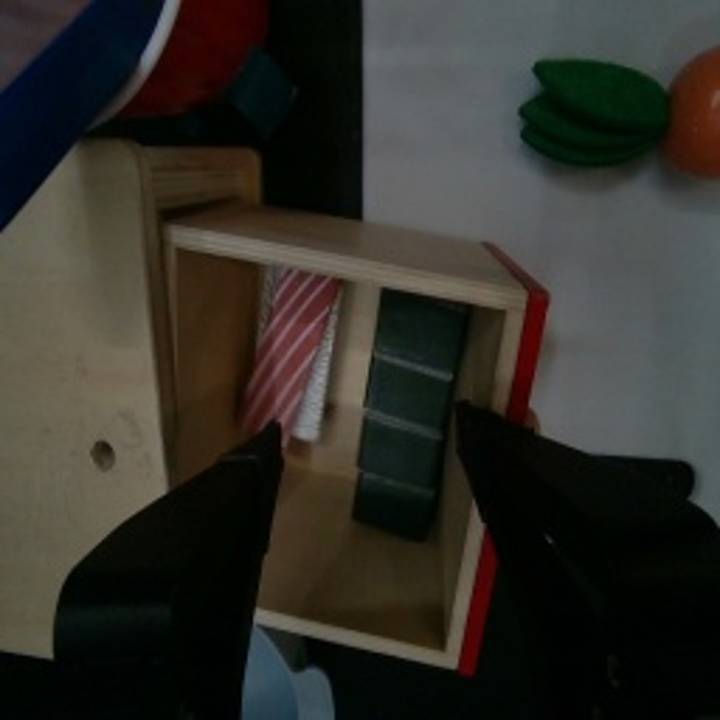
(1) Let me know the depth of the point at column 479, row 232. In centimetres, please.
Solution: The camera sees the point at column 479, row 232 at a depth of 21.1 cm.
